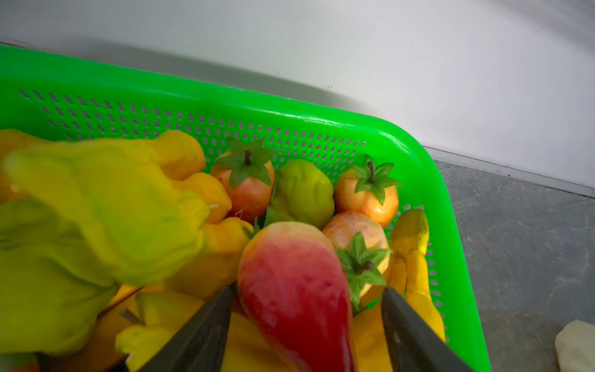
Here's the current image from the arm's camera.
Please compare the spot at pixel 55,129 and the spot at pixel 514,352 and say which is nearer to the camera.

The spot at pixel 55,129, it seems.

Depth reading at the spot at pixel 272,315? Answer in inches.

It's about 3.2 inches away.

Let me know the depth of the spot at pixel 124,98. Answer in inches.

I'd estimate 5.5 inches.

